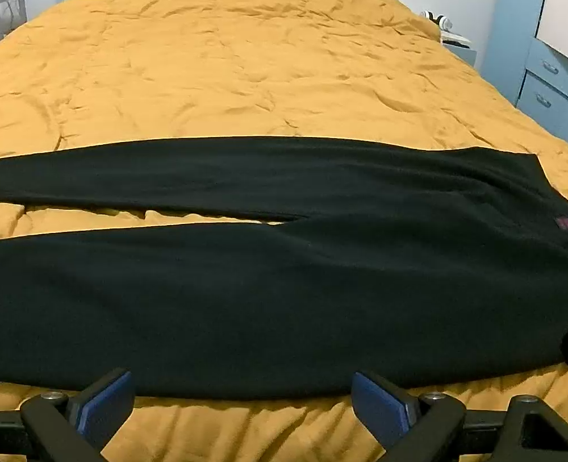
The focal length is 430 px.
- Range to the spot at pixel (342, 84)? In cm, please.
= 76.9
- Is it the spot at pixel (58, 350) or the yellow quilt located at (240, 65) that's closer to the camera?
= spot at pixel (58, 350)
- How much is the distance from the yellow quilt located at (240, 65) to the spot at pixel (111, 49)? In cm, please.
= 36.8
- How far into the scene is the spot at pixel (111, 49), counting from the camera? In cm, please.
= 94.0
